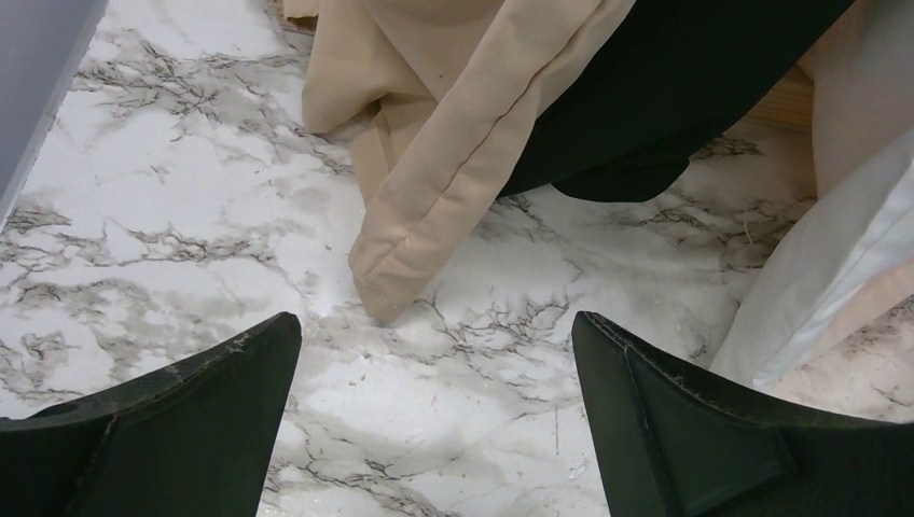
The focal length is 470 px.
### Looking down the gripper's axis, how far ahead of the tips is the white fabric @ (845, 250)?
1: 5.2 cm 2: 3.0 cm 3: 1.7 cm 4: 9.1 cm
1

### Work out how far left or right the white fabric @ (845, 250) is from the claw.
1: 17.6 cm right 2: 17.6 cm left
1

